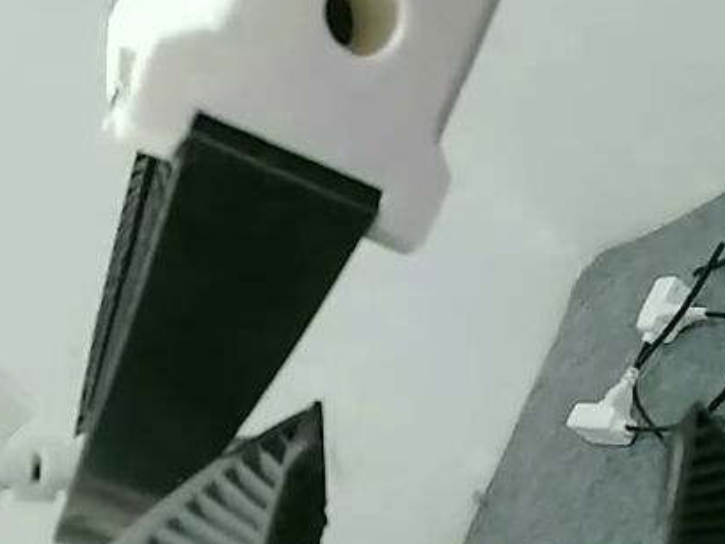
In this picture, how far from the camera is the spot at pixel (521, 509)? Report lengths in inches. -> The spot at pixel (521, 509) sits about 25.2 inches away.
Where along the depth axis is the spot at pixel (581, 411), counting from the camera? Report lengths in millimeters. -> Depth: 622 millimeters.
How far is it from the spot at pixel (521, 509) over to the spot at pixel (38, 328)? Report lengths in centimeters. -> I'd say 39.6 centimeters.
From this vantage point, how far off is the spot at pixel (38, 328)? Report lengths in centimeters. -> The camera is 59.5 centimeters from the spot at pixel (38, 328).
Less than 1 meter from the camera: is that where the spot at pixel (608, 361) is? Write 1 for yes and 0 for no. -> 1
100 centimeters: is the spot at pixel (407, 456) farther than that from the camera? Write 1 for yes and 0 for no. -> 0
